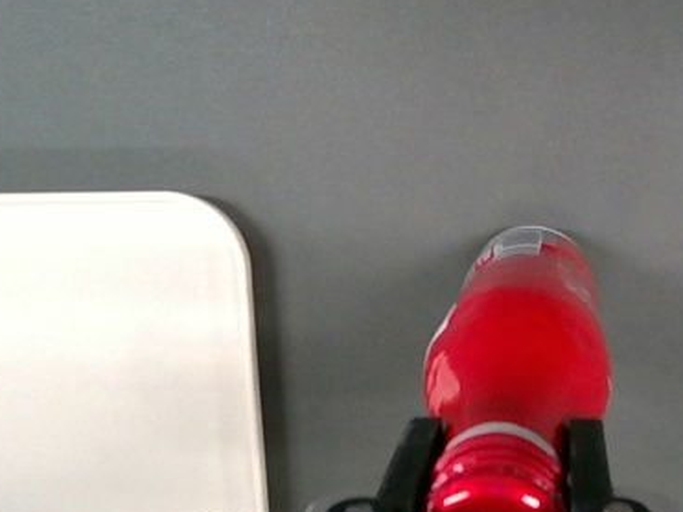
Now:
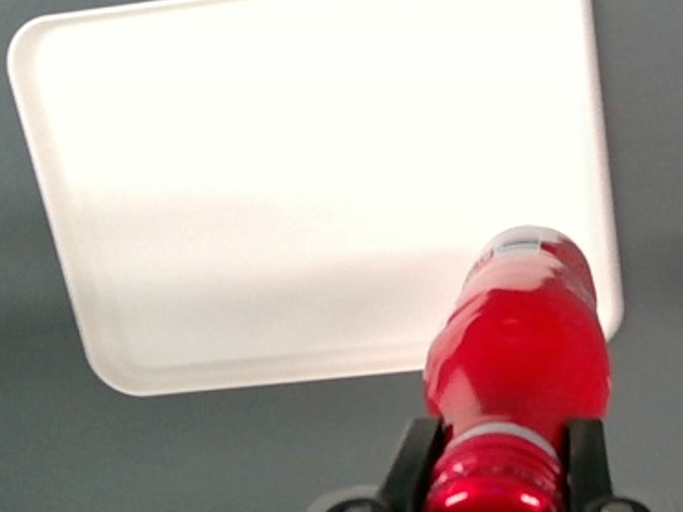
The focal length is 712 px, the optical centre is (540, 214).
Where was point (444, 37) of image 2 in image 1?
[58, 294]
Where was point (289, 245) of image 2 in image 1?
out of view
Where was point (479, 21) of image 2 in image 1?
[111, 276]
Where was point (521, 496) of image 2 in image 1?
moved
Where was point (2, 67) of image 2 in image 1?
out of view
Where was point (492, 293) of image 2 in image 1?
moved
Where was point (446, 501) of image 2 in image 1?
moved
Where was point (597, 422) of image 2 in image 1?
on the gripper
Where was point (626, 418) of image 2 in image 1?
out of view
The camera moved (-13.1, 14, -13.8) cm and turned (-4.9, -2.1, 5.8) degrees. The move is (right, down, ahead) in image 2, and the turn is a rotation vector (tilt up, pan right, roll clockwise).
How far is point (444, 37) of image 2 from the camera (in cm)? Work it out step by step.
In image 1: (58, 294)
Lens distortion: small
With the camera's turn undone = (58, 294) rotated by (4.9, 2.1, -5.8) degrees = (106, 277)
Parallax in x = 106 - 444 = -338 px
Pixels from centre = 106 - 540 = -434 px
Depth = (focal length · move right - pixels from centre · move ahead) / parallax = (712 · (-13.1) - (-434) · (-13.8)) / (-338) = (-9327.2 - 5989.2) / (-338) = -15316.4 / (-338) = 45.3 cm
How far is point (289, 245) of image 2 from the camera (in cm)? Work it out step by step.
In image 1: out of view, so can't triangulate
Estimated depth ≈ 47.8 cm
